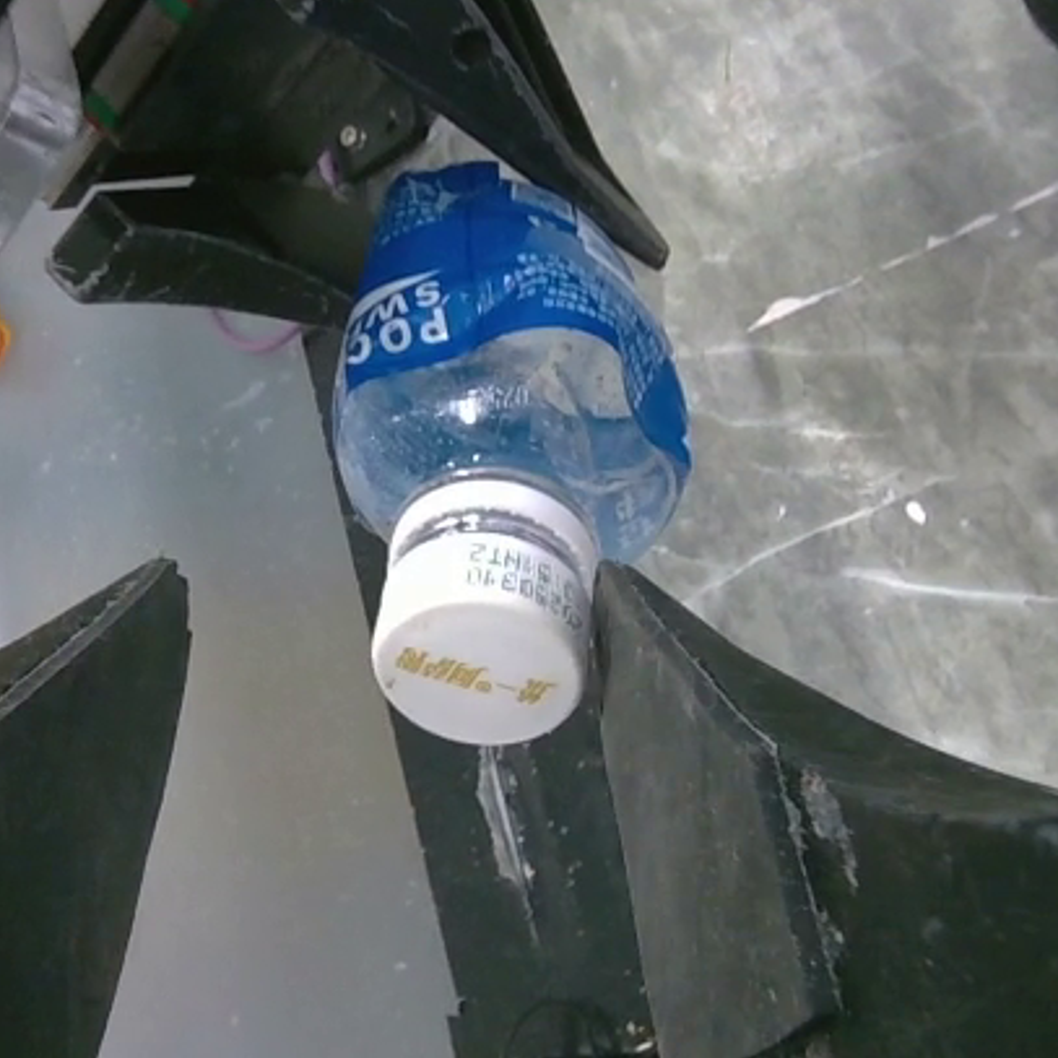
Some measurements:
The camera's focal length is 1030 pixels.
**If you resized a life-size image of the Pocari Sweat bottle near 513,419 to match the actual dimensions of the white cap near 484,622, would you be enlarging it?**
no

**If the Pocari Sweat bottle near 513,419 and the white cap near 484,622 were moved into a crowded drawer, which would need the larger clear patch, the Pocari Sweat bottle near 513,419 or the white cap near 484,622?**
the Pocari Sweat bottle

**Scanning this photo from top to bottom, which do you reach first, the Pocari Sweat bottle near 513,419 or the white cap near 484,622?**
the Pocari Sweat bottle

